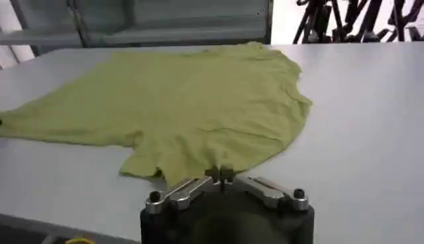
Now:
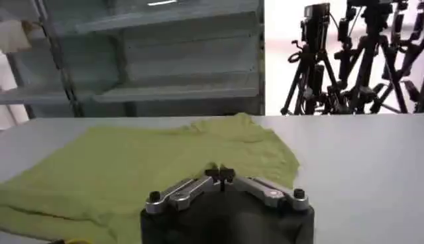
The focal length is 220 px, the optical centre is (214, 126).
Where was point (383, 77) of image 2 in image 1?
[389, 22]
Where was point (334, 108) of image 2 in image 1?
hidden
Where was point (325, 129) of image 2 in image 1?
[325, 52]
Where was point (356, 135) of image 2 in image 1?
[350, 55]
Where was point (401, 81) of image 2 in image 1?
[406, 28]
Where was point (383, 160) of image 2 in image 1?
[368, 69]
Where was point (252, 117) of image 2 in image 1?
[262, 45]
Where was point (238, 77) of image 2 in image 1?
[246, 20]
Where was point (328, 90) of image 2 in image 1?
[332, 33]
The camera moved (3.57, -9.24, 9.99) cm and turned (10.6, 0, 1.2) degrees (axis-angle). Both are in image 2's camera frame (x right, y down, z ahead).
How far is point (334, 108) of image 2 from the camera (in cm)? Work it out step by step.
In image 1: hidden, so can't triangulate
Depth by eye ≈ 114.2 cm
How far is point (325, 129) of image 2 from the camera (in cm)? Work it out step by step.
In image 1: (325, 52)
Lens distortion: small
Without the rotation = (325, 52) rotated by (-10.6, 0, -1.2) degrees = (319, 93)
Disparity in y = 93 − 129 = -36 px
Pixels from centre = 93 − 126 = -33 px
Depth = (focal length × move down − pixels from centre × move ahead) / disparity = (220 × (-9.24) − (-33) × 9.99) / (-36) = (-2032.8 − (-329.67)) / (-36) = -1703.13 / (-36) = 47.3 cm
